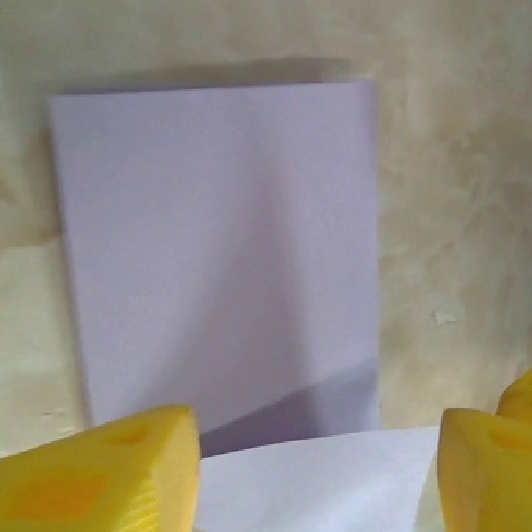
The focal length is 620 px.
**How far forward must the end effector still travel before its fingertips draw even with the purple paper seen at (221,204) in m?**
Still 0.085 metres.

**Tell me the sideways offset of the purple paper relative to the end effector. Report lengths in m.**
I'd say 0.027 metres left.

